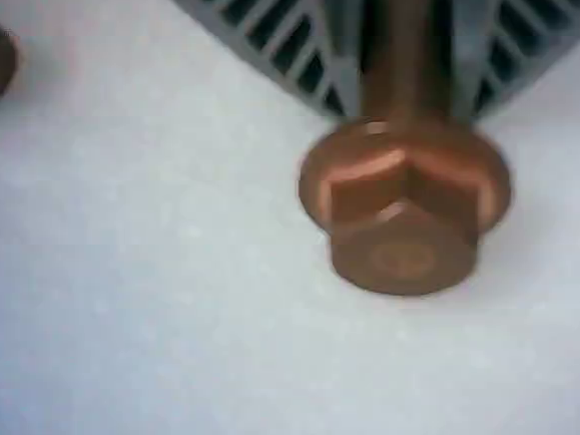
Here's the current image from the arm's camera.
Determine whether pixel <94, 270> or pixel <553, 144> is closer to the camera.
pixel <553, 144>
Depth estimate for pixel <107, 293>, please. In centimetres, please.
14.3 centimeters
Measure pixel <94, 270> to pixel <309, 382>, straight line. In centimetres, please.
7.9 centimeters
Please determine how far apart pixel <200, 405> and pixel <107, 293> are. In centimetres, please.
5.3 centimeters
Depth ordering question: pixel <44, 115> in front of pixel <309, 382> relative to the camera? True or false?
true
